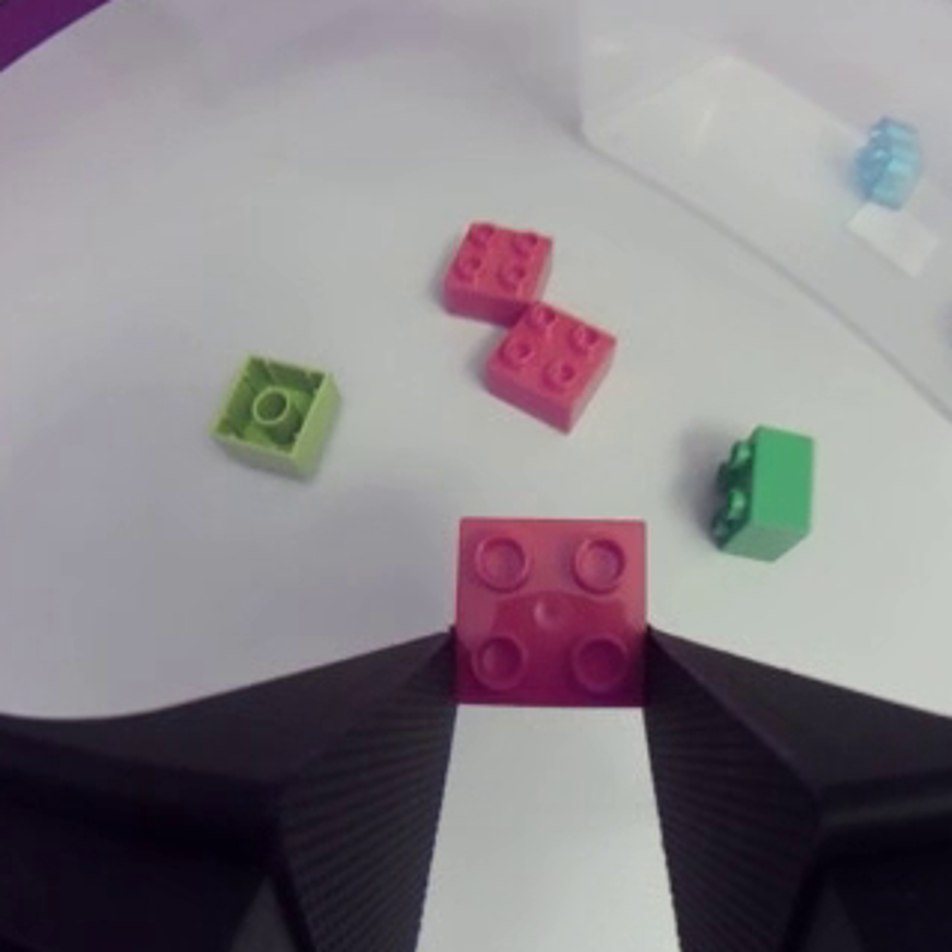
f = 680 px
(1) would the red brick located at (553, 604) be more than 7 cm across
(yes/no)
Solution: no
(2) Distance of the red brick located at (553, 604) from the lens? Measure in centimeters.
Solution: 10.4 cm
